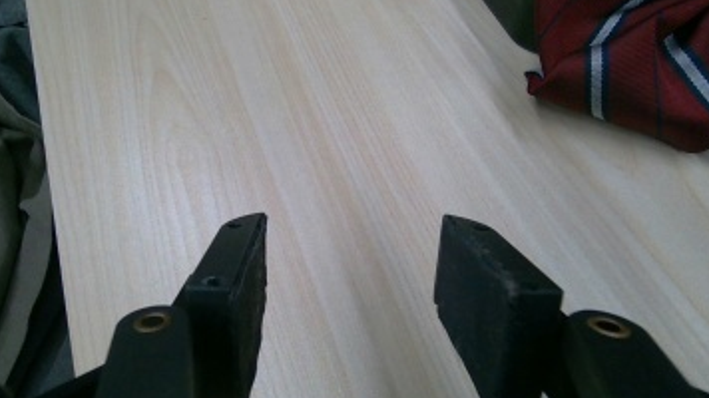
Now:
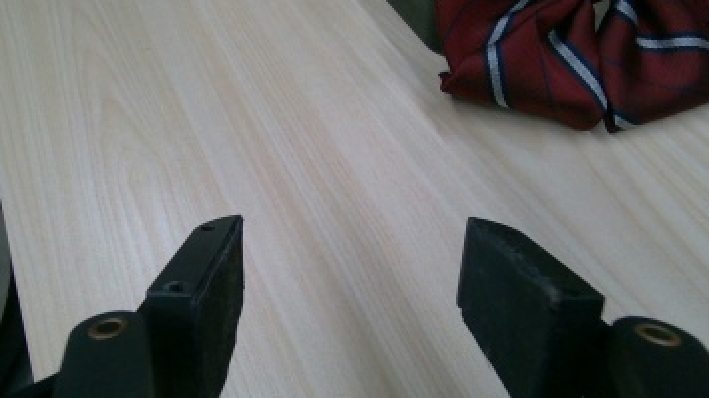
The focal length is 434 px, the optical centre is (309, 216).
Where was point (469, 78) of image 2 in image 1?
[564, 82]
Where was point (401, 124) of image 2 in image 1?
[476, 125]
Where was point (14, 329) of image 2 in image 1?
[54, 294]
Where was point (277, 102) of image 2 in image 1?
[340, 89]
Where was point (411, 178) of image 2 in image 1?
[482, 187]
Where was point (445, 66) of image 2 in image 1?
[533, 65]
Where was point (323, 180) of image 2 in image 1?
[385, 180]
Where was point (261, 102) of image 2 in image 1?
[323, 87]
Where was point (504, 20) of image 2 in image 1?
[616, 18]
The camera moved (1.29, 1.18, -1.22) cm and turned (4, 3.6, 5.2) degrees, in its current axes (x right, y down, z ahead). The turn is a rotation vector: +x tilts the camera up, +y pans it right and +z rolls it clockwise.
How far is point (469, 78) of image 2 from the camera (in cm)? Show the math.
In image 1: (564, 82)
Lens distortion: small
Without the rotation = (564, 82) rotated by (-4, -3.6, -5.2) degrees = (513, 98)
Parallax in x = 513 - 469 = 44 px
Pixels from centre = 513 - 309 = 204 px
Depth = (focal length · move right - pixels from centre · move ahead) / parallax = (434 · 1.29 - 204 · (-1.22)) / 44 = (559.86 - (-248.88)) / 44 = 808.74 / 44 = 18.4 cm
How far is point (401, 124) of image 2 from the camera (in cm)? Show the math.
In image 1: (476, 125)
Lens distortion: small
Without the rotation = (476, 125) rotated by (-4, -3.6, -5.2) degrees = (436, 145)
Parallax in x = 436 - 401 = 35 px
Pixels from centre = 436 - 309 = 127 px
Depth = (focal length · move right - pixels from centre · move ahead) / parallax = (434 · 1.29 - 127 · (-1.22)) / 35 = (559.86 - (-154.94)) / 35 = 714.8 / 35 = 20.4 cm
